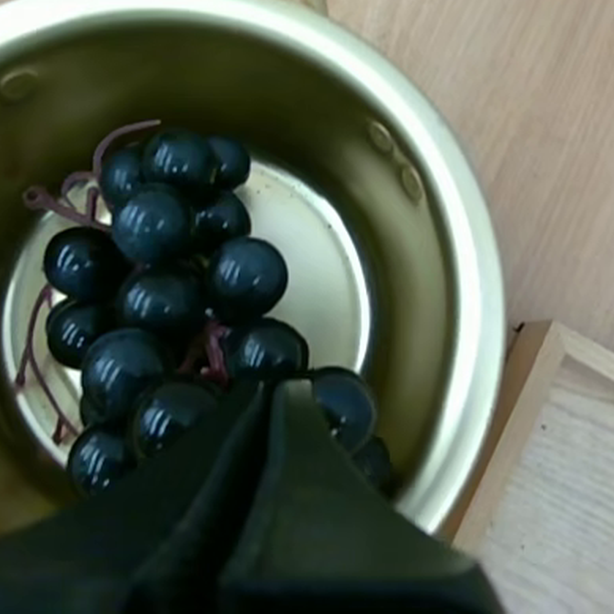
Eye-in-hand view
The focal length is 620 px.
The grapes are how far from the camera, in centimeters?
15.3
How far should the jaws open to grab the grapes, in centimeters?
2.0
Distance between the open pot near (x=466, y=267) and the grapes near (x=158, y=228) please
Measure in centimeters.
7.7
